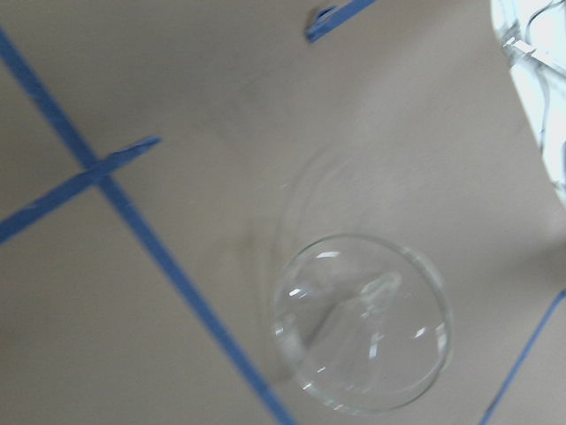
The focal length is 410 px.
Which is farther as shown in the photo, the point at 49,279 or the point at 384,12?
the point at 384,12

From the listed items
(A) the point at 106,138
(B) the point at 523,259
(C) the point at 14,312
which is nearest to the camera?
(C) the point at 14,312

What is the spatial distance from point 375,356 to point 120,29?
294mm

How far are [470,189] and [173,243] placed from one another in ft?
0.942

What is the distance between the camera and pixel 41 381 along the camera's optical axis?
21.5cm

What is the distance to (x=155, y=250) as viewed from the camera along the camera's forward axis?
246 mm

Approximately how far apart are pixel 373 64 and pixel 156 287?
0.242 meters

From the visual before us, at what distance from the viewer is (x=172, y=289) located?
251mm

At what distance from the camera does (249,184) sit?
27.9 cm

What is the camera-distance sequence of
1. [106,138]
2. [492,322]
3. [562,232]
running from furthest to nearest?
[562,232] → [492,322] → [106,138]

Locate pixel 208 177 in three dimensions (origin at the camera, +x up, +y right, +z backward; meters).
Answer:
(0.024, -0.048, -0.264)

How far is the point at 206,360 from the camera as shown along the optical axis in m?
0.261

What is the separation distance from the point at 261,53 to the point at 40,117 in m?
0.145

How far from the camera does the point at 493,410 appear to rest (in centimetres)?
40.7

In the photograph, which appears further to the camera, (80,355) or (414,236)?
(414,236)

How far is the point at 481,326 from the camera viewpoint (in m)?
0.400

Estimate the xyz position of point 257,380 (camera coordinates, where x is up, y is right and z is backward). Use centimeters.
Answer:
(-11.2, -1.7, -27.8)

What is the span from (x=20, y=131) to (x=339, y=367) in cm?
26.0

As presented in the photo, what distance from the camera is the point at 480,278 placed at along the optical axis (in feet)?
1.312

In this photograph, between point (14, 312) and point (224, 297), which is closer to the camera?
point (14, 312)

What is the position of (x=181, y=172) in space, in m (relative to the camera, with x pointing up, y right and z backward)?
(0.026, -0.063, -0.255)

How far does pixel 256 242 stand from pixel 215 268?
34mm

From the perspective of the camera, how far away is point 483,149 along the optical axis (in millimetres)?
404
